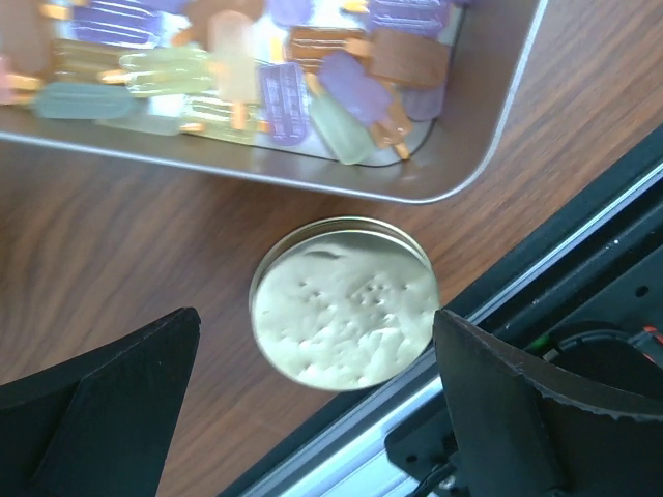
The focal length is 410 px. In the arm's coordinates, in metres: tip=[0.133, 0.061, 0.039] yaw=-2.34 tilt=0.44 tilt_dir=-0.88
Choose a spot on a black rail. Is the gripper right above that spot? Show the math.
Black rail: at (580, 259)
Going straight down, the gripper lands at: (315, 290)
Error right in the image ≈ 0.124 m
Error up in the image ≈ 0.006 m
Image right, in the arm's axes = (cos(yaw), sin(yaw)) = (cos(-2.34), sin(-2.34)) = (-0.696, -0.718)
Image up, in the arm's axes = (-sin(yaw), cos(yaw)) = (0.718, -0.696)
Move = error right × image right + error up × image up = 0.124 × (-0.696, -0.718) + 0.006 × (0.718, -0.696) = (-0.082, -0.093) m
New position = tip + move = (0.133, 0.061) + (-0.082, -0.093) = (0.051, -0.032) m
Distance to move = √((-0.082)² + (-0.093)²) = 0.124 m
Lined up (within 0.02 m)? 0.124 ≥ 0.02, so no
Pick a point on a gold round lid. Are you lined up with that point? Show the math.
Gold round lid: at (342, 302)
Going straight down, the gripper lands at: (315, 290)
Error right in the image ≈ 0.011 m
Error up in the image ≈ -0.006 m
Image right, in the arm's axes = (cos(yaw), sin(yaw)) = (cos(-2.34), sin(-2.34)) = (-0.696, -0.718)
Image up, in the arm's axes = (-sin(yaw), cos(yaw)) = (0.718, -0.696)
Move = error right × image right + error up × image up = 0.011 × (-0.696, -0.718) + (-0.006) × (0.718, -0.696) = (-0.012, -0.004) m
New position = tip + move = (0.133, 0.061) + (-0.012, -0.004) = (0.121, 0.057) m
Distance to move = √((-0.012)² + (-0.004)²) = 0.013 m
Lined up (within 0.02 m)? 0.013 < 0.02, so yes
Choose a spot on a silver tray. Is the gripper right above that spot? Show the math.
Silver tray: at (487, 124)
Going straight down, the gripper lands at: (315, 290)
Error right in the image ≈ 0.049 m
Error up in the image ≈ 0.070 m
Image right, in the arm's axes = (cos(yaw), sin(yaw)) = (cos(-2.34), sin(-2.34)) = (-0.696, -0.718)
Image up, in the arm's axes = (-sin(yaw), cos(yaw)) = (0.718, -0.696)
Move = error right × image right + error up × image up = 0.049 × (-0.696, -0.718) + 0.070 × (0.718, -0.696) = (0.016, -0.084) m
New position = tip + move = (0.133, 0.061) + (0.016, -0.084) = (0.149, -0.023) m
Distance to move = √(0.016² + (-0.084)²) = 0.086 m
Lined up (within 0.02 m)? 0.086 ≥ 0.02, so no
